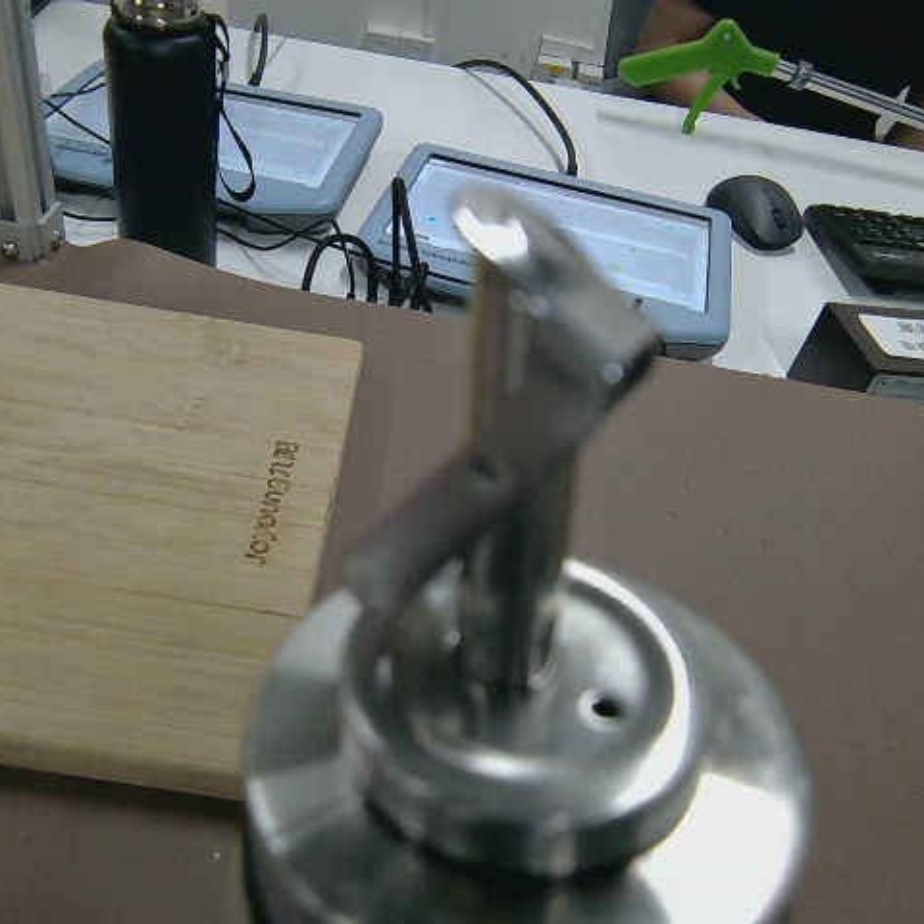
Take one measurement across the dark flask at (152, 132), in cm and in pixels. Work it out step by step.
Actual size ≈ 6.7 cm
Endpoints: (112, 133), (216, 131)
Apparent size = √((216 − 112)² + (133 − 131)²) = 104 px
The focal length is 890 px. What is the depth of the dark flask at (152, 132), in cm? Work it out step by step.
Depth = focal length × actual size / apparent size = 890 × 6.7 / 104 = 57.3 cm
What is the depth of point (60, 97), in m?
0.803
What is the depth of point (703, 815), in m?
0.165
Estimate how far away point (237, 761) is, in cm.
28.2
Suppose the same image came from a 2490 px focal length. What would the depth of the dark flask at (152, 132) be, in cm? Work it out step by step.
Depth = focal length × actual size / apparent size = 2490 × 6.7 / 104 = 160.4 cm
